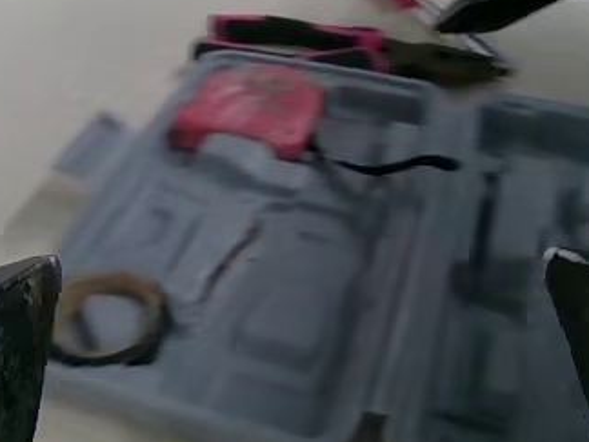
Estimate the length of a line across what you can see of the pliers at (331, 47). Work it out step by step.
Actual size ≈ 15.9 cm
Opposite edges: (209, 33), (507, 68)
Apparent size = √((507 - 209)² + (68 - 33)²) = 300 px
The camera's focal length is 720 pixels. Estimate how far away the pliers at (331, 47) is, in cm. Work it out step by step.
Distance = focal length · actual size / apparent size = 720 · 15.9 / 300 = 38.2 cm
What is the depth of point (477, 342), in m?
0.229
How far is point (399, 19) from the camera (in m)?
0.412
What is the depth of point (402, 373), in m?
0.213
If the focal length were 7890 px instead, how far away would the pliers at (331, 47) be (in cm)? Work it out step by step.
Distance = focal length · actual size / apparent size = 7890 · 15.9 / 300 = 418.2 cm
